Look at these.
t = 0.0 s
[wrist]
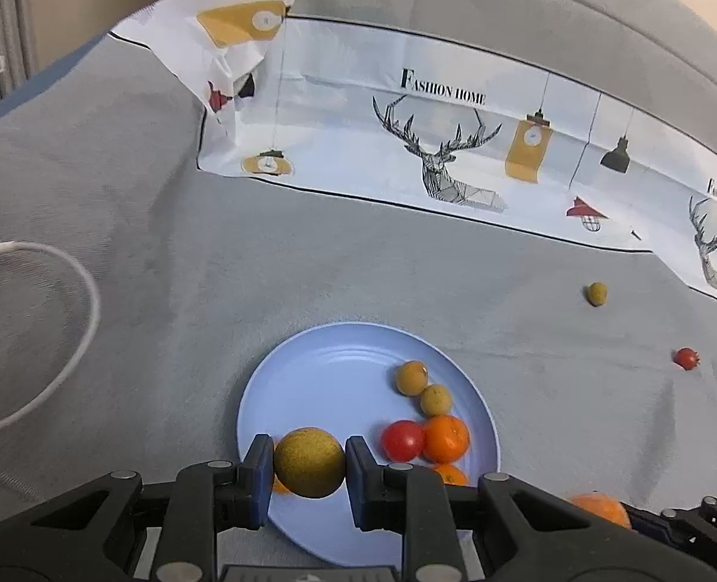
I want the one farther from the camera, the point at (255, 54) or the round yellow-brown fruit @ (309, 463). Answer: The more distant is the point at (255, 54).
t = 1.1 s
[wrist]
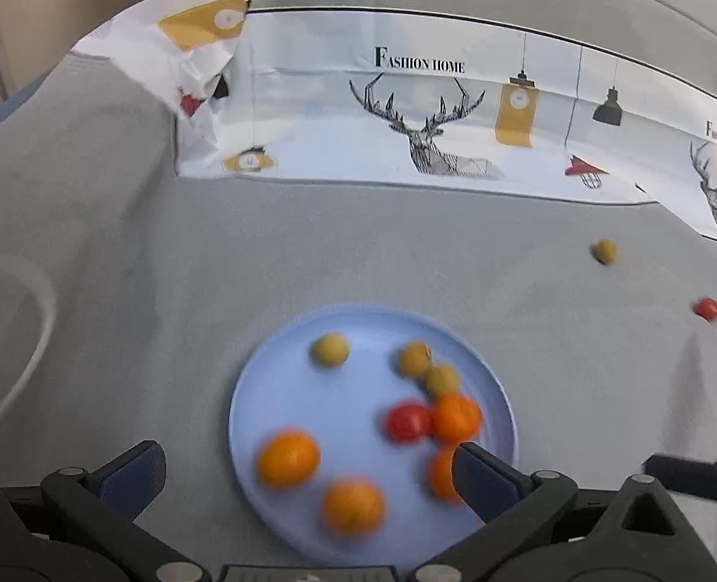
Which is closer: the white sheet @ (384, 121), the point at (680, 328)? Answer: The point at (680, 328) is closest.
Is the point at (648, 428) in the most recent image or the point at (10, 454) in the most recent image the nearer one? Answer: The point at (10, 454) in the most recent image, I think.
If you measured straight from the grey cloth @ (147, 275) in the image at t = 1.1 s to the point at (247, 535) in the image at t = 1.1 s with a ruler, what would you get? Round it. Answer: Straight line: 8 inches.
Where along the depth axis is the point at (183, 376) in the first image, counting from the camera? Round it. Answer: 12 inches from the camera.
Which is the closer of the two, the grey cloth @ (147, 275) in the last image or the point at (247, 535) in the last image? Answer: The point at (247, 535) in the last image is the nearer one.
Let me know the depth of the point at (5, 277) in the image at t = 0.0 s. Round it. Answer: Around 6 inches.
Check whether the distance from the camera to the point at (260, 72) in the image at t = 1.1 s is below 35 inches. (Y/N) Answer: Y
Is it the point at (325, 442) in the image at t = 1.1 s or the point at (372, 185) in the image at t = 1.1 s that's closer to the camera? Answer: The point at (325, 442) in the image at t = 1.1 s, I think.
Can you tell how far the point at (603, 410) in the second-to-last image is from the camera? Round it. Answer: Depth: 15 inches.
